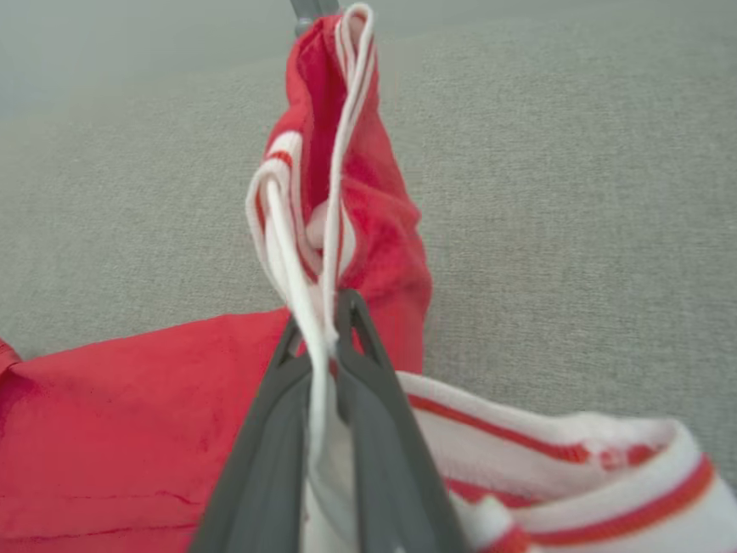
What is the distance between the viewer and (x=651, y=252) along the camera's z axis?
21.6 cm

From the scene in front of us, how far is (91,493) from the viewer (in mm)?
204

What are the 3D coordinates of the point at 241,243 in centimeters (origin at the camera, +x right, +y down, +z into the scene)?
(-8.4, -2.2, 27.1)

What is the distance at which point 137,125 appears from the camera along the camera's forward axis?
0.381 m

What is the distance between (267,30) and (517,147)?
60.6 cm

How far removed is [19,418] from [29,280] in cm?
13.0

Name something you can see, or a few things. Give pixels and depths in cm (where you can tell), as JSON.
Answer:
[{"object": "garment", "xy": [92, 437], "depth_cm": 21.7}, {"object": "band", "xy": [313, 242]}]

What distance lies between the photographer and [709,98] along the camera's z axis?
256 mm

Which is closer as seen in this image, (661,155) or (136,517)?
(136,517)

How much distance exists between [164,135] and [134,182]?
0.057 meters

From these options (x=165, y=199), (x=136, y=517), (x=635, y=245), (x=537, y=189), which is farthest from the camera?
(x=165, y=199)

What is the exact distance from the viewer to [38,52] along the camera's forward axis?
0.754 metres

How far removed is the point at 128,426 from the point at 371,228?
185 millimetres

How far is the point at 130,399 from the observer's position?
8.60 inches

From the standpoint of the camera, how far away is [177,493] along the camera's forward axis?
0.641 feet

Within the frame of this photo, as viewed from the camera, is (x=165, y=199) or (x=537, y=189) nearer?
(x=537, y=189)

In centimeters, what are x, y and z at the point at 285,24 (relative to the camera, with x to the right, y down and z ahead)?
(-13.7, -42.5, 68.0)

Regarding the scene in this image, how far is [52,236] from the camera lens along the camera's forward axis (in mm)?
325
